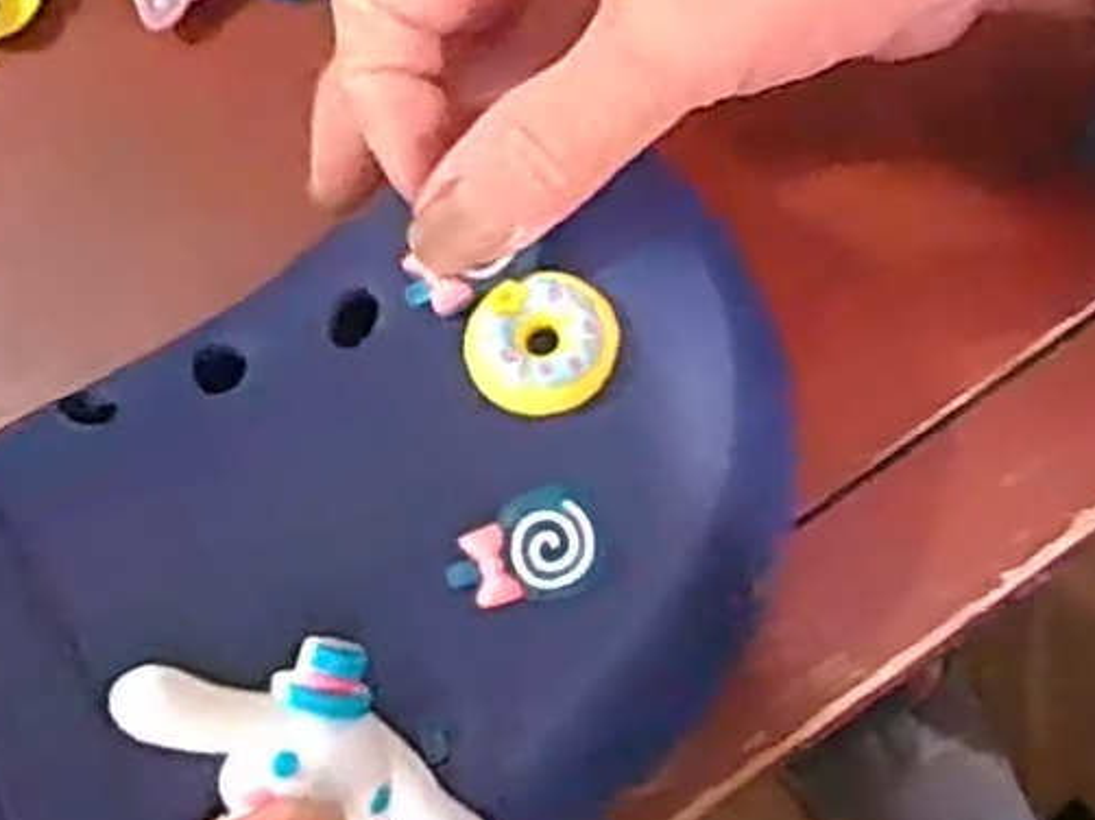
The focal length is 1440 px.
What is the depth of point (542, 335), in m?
0.234
